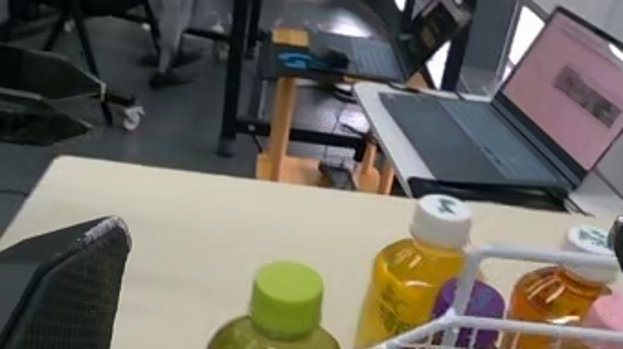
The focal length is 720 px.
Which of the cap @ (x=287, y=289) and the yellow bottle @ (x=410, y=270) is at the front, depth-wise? cap
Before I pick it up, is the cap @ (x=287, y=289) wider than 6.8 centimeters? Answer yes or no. No
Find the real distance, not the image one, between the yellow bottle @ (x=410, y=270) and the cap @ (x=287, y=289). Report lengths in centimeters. 10.1
